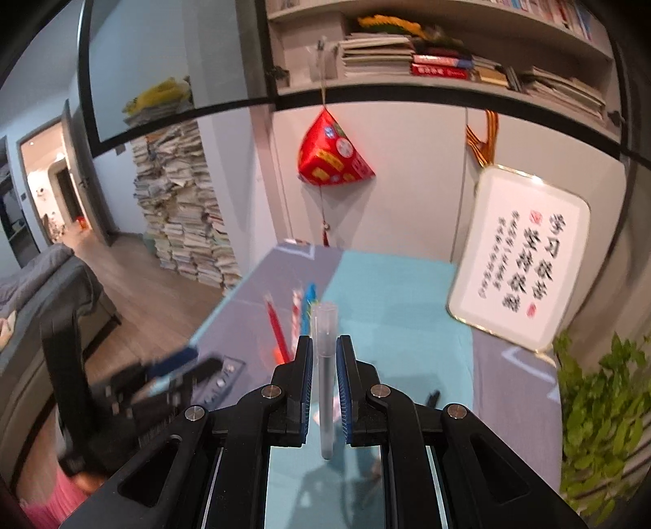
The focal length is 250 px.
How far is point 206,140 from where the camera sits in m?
0.659

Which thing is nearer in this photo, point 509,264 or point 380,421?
point 380,421

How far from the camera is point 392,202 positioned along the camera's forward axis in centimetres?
63.4

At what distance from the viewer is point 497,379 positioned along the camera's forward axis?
26.0 cm

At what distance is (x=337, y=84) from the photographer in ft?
1.635

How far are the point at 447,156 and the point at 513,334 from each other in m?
0.428

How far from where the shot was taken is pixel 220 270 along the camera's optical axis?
121.8 cm

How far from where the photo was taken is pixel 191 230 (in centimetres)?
114.7

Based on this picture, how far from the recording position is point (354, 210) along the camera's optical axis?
700 millimetres

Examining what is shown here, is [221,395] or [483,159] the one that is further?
[483,159]

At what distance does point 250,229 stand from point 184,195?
1.628 ft

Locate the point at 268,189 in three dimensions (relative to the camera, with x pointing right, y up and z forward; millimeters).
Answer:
(-165, 267, 712)

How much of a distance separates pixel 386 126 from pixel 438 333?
1.571 feet

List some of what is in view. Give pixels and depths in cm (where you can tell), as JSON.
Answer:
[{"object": "frosted pen", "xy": [326, 366]}, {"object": "framed calligraphy board", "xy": [525, 261], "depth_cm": 27.1}]

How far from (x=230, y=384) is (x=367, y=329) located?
214mm

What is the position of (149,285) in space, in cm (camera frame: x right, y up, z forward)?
(-120.8, -5.4, 144.7)

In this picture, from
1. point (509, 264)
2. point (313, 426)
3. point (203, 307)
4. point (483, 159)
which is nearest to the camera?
point (313, 426)

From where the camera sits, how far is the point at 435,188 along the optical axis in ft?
1.839
